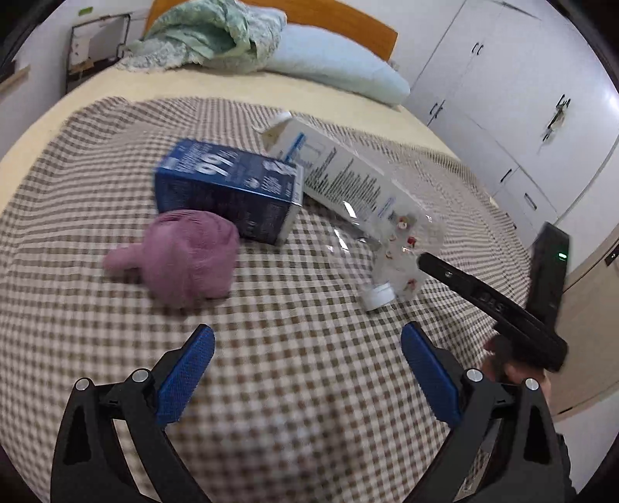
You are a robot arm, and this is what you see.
[request] Does the spot at (186, 150) or the spot at (358, 206) sit farther from the camera?
[1] the spot at (358, 206)
[2] the spot at (186, 150)
[reply] 1
[request] Does the spot at (128, 332) or the spot at (394, 389) sit farther from the camera?
[1] the spot at (128, 332)
[2] the spot at (394, 389)
[reply] 2
[request] Does the spot at (359, 125) or the spot at (476, 323) sit farther from the camera?
[1] the spot at (359, 125)
[2] the spot at (476, 323)
[reply] 1
